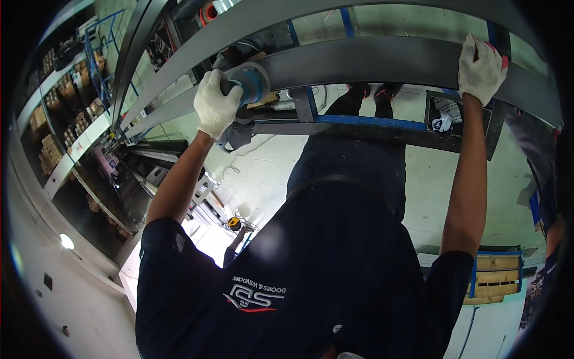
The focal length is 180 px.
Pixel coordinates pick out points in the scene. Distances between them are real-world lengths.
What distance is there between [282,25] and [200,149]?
1.205 ft

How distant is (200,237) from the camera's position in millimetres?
4792

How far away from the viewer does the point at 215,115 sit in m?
0.348

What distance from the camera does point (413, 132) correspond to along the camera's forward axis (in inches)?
15.74

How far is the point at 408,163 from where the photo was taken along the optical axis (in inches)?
48.95

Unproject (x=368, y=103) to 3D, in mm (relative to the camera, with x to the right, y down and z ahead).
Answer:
(504, -454, 1033)

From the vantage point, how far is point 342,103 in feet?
2.287

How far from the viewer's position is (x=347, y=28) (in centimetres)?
65.8

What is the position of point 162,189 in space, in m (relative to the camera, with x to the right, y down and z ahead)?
(-0.238, 0.026, 0.285)

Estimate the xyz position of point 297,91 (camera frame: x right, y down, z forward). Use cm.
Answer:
(2.5, -24.4, 49.6)

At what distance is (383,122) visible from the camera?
45.1cm

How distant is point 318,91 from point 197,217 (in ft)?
14.832

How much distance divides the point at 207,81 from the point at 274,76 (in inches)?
6.96

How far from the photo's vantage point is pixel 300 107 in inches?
20.68

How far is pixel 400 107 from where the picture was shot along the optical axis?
3.321 feet
